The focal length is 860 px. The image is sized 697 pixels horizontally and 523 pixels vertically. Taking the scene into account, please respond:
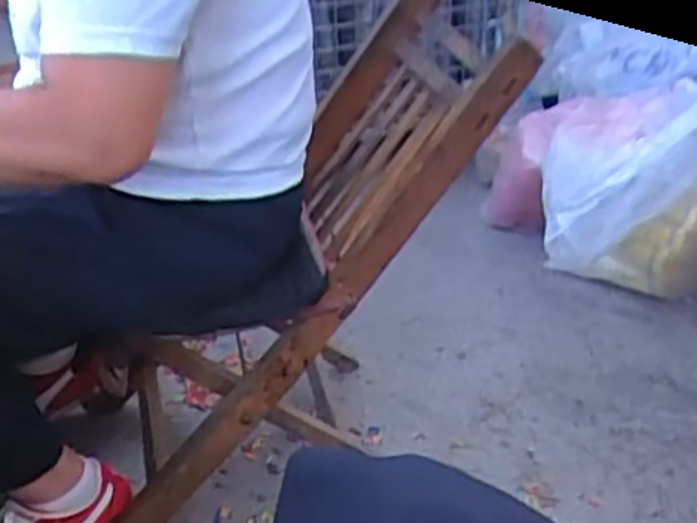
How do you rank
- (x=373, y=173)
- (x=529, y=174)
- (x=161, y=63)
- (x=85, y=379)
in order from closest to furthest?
1. (x=161, y=63)
2. (x=373, y=173)
3. (x=85, y=379)
4. (x=529, y=174)

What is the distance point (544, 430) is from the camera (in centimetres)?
129.9

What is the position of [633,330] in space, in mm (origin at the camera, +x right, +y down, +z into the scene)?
(494, 120, 1473)

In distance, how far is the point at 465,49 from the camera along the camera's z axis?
1824 mm

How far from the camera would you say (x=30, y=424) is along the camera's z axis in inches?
39.28

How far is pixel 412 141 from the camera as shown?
1016 mm

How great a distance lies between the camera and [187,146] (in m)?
0.863

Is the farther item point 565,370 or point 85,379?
point 565,370

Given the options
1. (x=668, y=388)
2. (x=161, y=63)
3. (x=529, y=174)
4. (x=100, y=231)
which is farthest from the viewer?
(x=529, y=174)

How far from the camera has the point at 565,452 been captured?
1.255 meters

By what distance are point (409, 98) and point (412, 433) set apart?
1.660 feet

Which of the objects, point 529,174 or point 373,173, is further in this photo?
point 529,174

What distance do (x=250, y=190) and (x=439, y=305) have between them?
27.93 inches

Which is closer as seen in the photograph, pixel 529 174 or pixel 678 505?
pixel 678 505

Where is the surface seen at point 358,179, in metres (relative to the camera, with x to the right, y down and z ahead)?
(0.014, -0.107, 1.115)

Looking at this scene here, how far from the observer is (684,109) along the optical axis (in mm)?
1427

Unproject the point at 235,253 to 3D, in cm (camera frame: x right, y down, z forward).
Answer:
(-12.4, -0.9, 95.6)

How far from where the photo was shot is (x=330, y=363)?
4.473ft

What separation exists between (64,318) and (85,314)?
2.3 cm

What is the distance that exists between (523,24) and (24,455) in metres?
1.409

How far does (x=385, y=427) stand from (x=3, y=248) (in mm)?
634

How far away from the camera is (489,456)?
1.239 meters

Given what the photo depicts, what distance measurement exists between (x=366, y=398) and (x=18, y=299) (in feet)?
1.965
